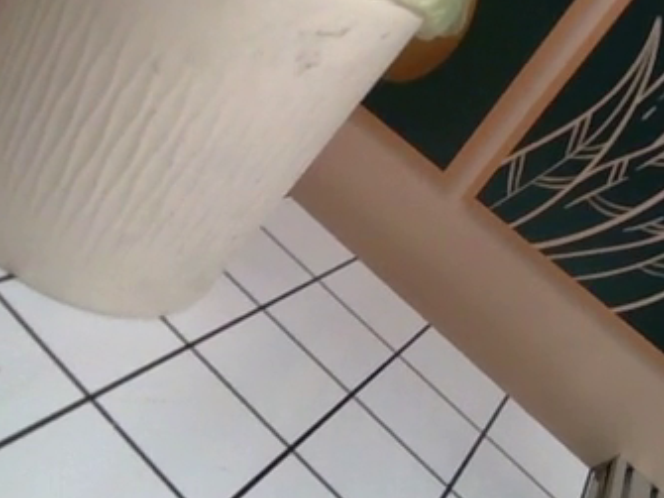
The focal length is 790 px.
From where the picture was taken, the point at column 569, row 112 is about 75.9 centimeters away.
The depth of the point at column 258, row 110 is 44.5 centimeters.
The camera is separated from the point at column 222, row 477 by 48.2 centimeters.
The point at column 607, row 264 sits 77.5 centimeters from the camera.
From the viewpoint of this photo, the point at column 74, row 64 is 43.3 centimeters away.
By my estimate, the point at column 555, row 215 is 78.5 centimeters from the camera.
